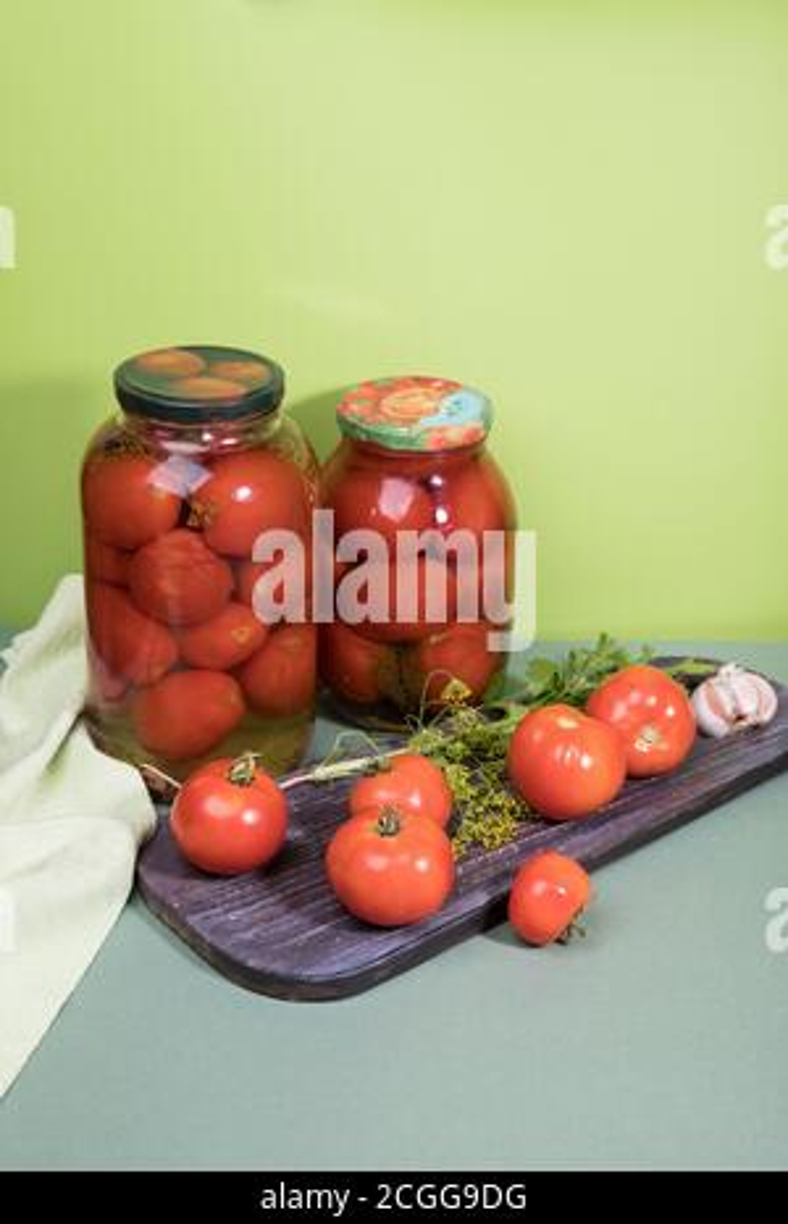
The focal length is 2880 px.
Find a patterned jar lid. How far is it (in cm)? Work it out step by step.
Position in the image: (198, 384)
Edges: (116, 384), (282, 384)
Size in the image = 282 - 116 = 166 px
Actual size ≈ 9.7 cm
Distance = focal length * actual size / size in the image = 2880 * 9.7 / 166 = 168.3 cm
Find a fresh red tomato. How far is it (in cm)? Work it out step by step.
Position in the image: (390, 868)
Edges: (327, 860), (453, 875)
Size in the image = sqrt((453 - 327)^2 + (875 - 860)^2) = 127 px
Actual size ≈ 7.0 cm
Distance = focal length * actual size / size in the image = 2880 * 7.0 / 127 = 158.7 cm
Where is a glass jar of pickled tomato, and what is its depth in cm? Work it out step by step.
Position in the image: (198, 566)
Edges: (193, 345), (198, 760)
Size in the image = sqrt((198 - 193)^2 + (760 - 345)^2) = 415 px
Actual size ≈ 24.6 cm
Distance = focal length * actual size / size in the image = 2880 * 24.6 / 415 = 170.7 cm
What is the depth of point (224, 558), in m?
1.696
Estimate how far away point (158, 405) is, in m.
1.665
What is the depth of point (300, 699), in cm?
177.6
